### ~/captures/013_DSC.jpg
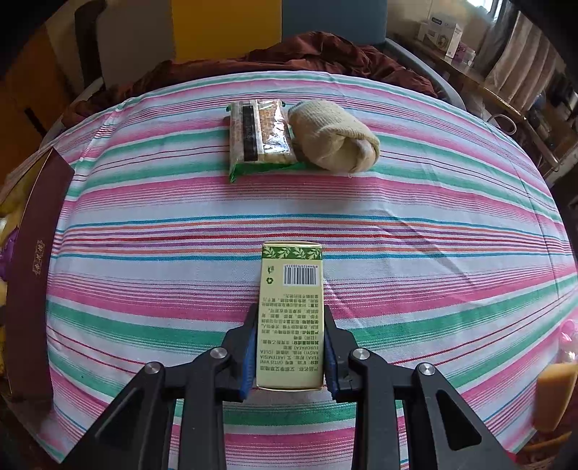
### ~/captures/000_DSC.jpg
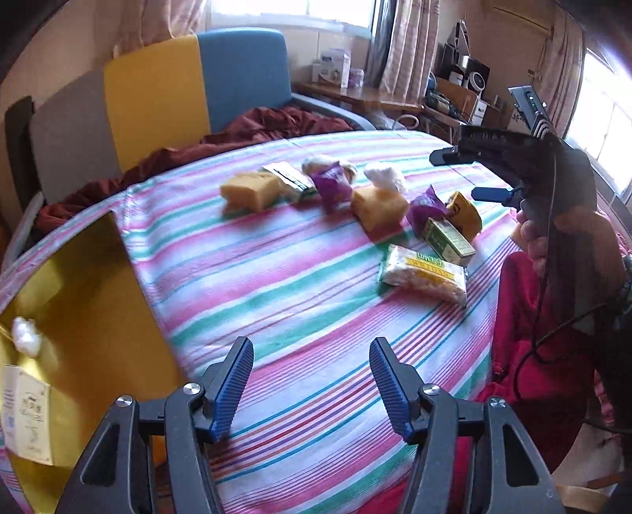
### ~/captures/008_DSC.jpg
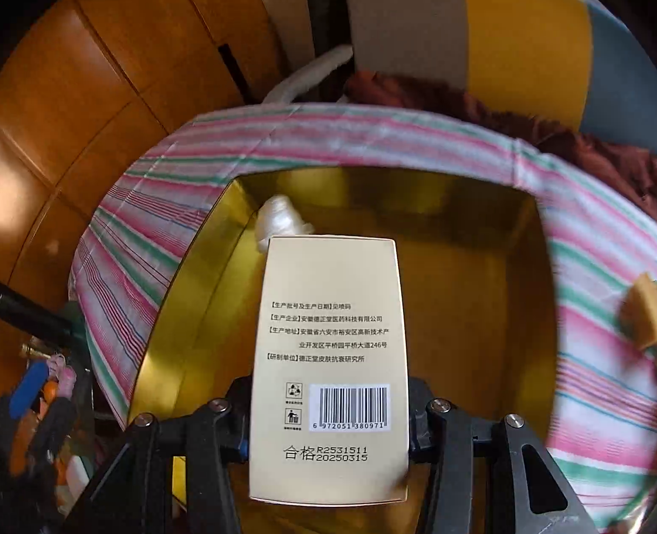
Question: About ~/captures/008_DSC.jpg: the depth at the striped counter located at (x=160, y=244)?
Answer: 12.1 in.

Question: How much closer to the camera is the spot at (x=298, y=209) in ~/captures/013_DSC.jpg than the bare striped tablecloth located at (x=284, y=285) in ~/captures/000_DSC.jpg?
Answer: 3.2 in.

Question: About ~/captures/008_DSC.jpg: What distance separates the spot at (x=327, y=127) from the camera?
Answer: 12.9 in.

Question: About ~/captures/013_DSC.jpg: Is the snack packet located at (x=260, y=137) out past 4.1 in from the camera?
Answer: Yes.

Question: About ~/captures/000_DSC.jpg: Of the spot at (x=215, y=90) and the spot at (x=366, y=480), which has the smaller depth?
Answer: The spot at (x=366, y=480).

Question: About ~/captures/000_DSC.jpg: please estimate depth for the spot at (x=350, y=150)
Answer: 18.2 in.

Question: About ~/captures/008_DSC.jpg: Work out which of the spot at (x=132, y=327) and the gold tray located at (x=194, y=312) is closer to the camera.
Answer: The gold tray located at (x=194, y=312).

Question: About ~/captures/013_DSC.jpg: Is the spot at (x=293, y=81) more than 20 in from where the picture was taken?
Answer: No.

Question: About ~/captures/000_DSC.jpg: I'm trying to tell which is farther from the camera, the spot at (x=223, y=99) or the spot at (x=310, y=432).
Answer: The spot at (x=223, y=99).

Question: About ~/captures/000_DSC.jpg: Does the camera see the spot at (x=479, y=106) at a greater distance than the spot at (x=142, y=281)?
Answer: Yes.

